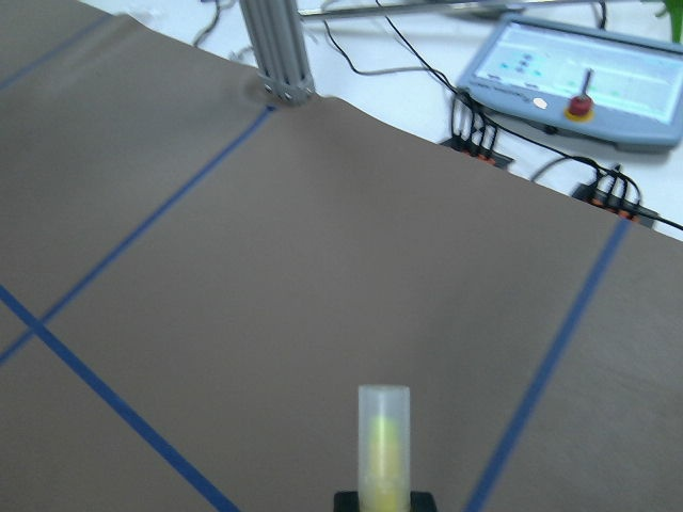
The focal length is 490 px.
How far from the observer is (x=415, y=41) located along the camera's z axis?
859 millimetres

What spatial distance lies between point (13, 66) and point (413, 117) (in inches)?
26.60

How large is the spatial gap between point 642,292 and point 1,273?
0.65 m

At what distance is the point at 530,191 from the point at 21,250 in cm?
56.9

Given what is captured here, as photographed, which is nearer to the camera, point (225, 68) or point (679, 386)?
point (679, 386)

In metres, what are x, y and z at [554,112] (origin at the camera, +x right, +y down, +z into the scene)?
(0.296, -0.197, 0.684)

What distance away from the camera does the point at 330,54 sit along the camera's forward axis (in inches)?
34.64

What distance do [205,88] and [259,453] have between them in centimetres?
52.7

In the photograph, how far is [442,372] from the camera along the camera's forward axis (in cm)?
41.0

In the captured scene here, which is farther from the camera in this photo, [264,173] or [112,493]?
[264,173]

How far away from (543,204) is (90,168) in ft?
1.80

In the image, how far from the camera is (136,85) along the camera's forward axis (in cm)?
73.7

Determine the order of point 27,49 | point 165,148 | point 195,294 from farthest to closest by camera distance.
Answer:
point 27,49, point 165,148, point 195,294

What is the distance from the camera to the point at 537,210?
0.50m

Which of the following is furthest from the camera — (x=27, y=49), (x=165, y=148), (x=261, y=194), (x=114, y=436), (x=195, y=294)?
(x=27, y=49)

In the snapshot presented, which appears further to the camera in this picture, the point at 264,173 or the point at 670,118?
the point at 670,118

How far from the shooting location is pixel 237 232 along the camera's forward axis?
53.5cm

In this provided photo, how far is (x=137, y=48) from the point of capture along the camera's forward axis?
804mm

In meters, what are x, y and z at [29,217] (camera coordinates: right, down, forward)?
(-0.377, -0.045, 0.593)

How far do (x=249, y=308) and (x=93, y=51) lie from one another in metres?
0.61

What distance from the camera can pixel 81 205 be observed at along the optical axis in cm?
59.3

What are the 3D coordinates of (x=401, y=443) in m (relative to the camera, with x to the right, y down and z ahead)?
(0.018, 0.058, 0.150)

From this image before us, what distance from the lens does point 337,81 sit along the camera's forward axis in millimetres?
828
